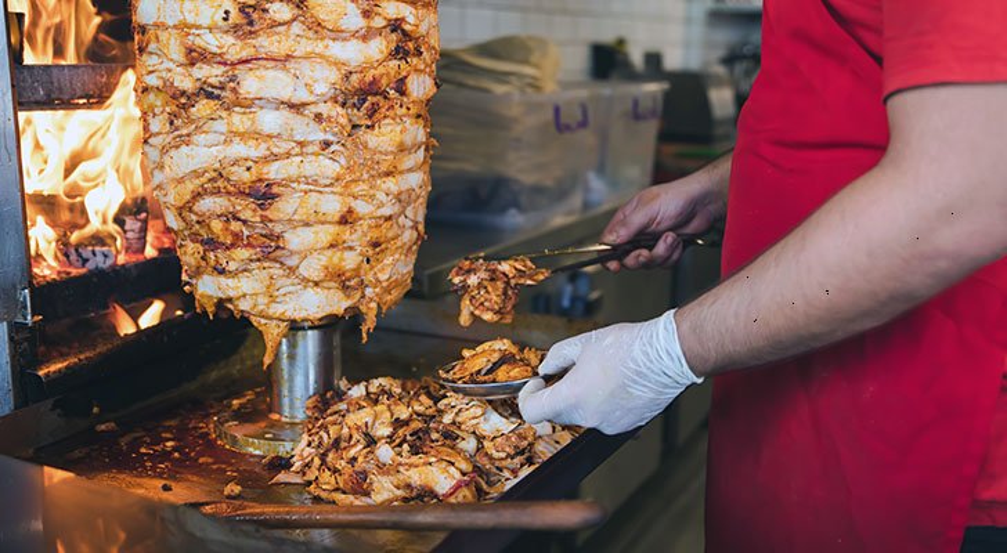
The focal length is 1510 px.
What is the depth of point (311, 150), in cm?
148.1
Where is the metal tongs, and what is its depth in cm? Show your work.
Pixel: (606, 252)
Edges: (479, 257), (717, 238)
Size in pixels = √((717 - 479)² + (257 - 238)²) = 239 px
Actual size ≈ 28.6 cm
Depth = focal length · actual size / size in pixels = 1510 · 28.6 / 239 = 180.7 cm
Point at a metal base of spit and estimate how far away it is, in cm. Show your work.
Pixel: (287, 393)
Edges: (241, 451), (339, 324)
Size in pixels = √((339 - 241)² + (451 - 324)²) = 160 px
Actual size ≈ 17.5 cm
Depth = focal length · actual size / size in pixels = 1510 · 17.5 / 160 = 165.2 cm
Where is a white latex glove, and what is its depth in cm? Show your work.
Pixel: (610, 378)
Edges: (520, 407), (684, 354)
Size in pixels = √((684 - 520)² + (407 - 354)²) = 172 px
Actual size ≈ 17.3 cm
Depth = focal length · actual size / size in pixels = 1510 · 17.3 / 172 = 151.9 cm
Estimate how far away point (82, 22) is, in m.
1.648
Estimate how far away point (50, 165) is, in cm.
166.6
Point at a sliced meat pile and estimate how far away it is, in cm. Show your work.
Pixel: (417, 444)
Edges: (298, 447), (569, 441)
Size in pixels = √((569 - 298)² + (447 - 441)²) = 271 px
Actual size ≈ 27.5 cm
Depth = focal length · actual size / size in pixels = 1510 · 27.5 / 271 = 153.2 cm
